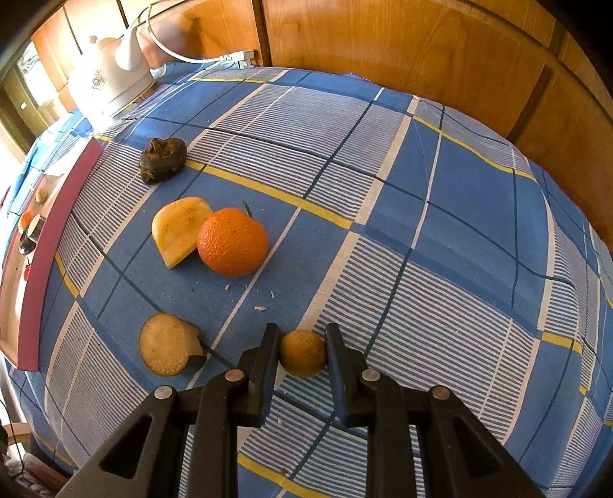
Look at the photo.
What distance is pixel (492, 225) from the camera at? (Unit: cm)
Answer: 13.9
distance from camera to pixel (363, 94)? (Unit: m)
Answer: 0.199
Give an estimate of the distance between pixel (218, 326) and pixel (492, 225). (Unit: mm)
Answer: 211
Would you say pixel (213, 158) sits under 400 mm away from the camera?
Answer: yes
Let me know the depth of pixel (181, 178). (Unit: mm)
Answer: 171
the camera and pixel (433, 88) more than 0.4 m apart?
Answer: no
